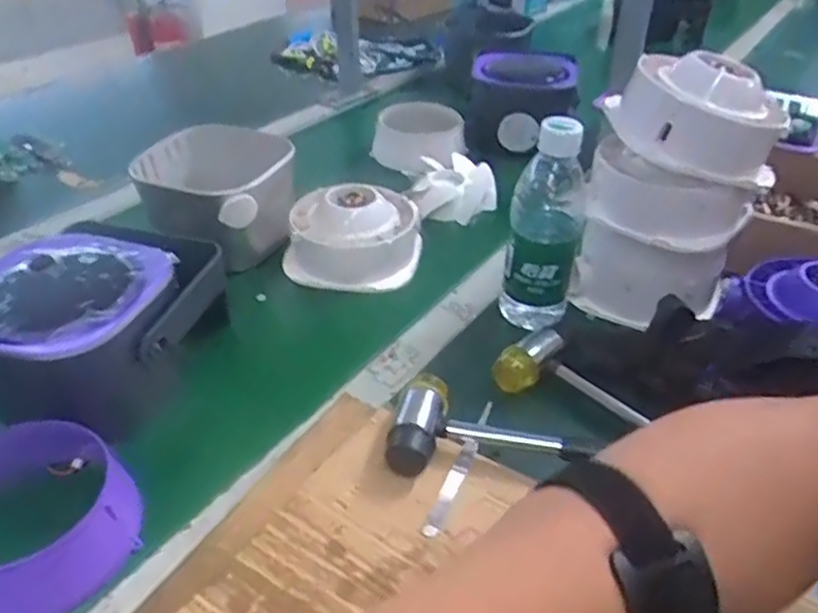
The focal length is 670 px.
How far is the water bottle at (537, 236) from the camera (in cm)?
58.6
